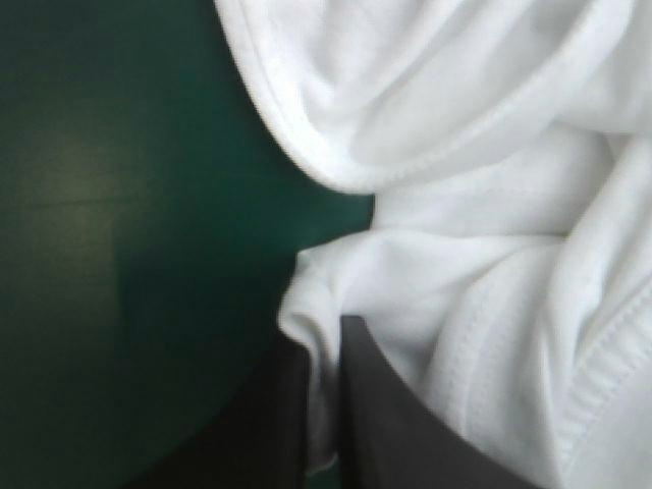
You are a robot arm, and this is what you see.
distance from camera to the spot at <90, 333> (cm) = 13.1
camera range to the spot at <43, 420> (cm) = 13.7
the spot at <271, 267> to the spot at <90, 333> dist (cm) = 5.0
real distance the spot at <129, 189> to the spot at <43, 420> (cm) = 6.9
